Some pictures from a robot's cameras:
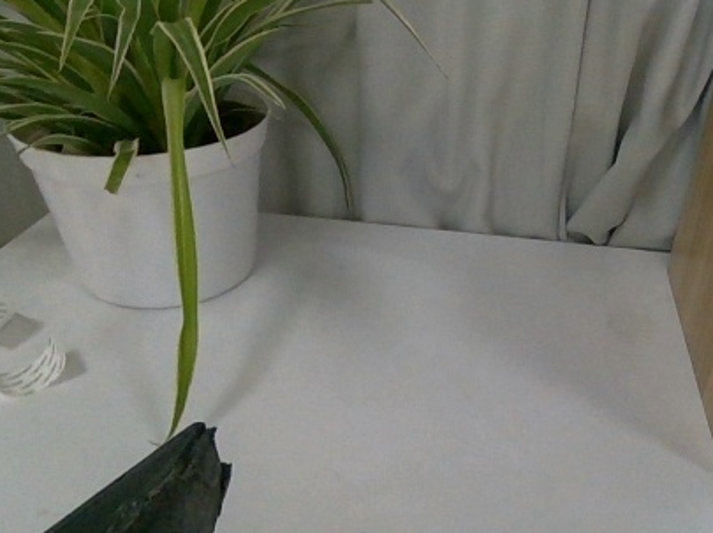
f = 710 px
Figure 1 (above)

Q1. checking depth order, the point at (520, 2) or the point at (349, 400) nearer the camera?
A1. The point at (349, 400).

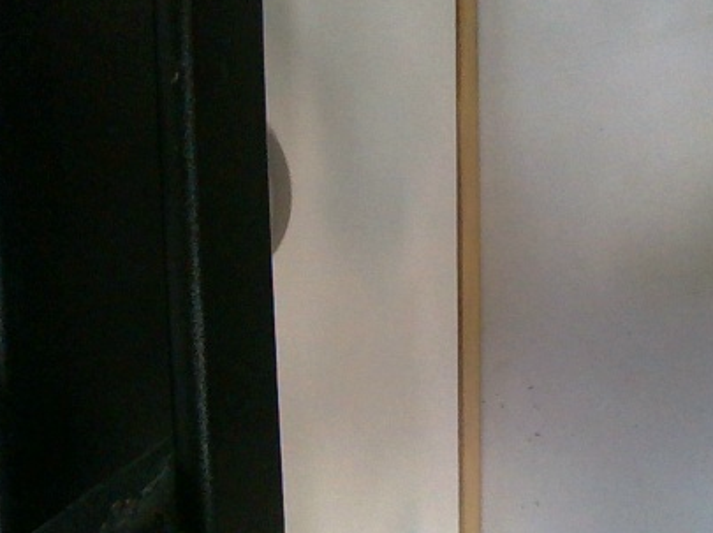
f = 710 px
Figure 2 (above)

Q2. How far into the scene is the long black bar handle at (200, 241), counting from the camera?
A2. 83 millimeters.

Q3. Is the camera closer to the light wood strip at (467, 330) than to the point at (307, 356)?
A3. No.

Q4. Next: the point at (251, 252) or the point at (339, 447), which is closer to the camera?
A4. The point at (251, 252).

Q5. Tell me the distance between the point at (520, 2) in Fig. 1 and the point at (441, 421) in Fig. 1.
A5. 326 millimeters.

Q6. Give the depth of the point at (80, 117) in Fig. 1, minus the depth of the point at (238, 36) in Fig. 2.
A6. 367 millimeters.

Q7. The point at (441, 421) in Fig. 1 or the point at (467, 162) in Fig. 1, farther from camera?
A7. The point at (467, 162) in Fig. 1.

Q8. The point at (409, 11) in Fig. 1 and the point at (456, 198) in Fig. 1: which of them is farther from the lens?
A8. The point at (456, 198) in Fig. 1.

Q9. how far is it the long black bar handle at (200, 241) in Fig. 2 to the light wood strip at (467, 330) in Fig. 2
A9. 165 millimeters.

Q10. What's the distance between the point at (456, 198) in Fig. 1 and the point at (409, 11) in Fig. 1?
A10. 171 millimeters.

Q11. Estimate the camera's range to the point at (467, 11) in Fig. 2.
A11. 241 millimeters.

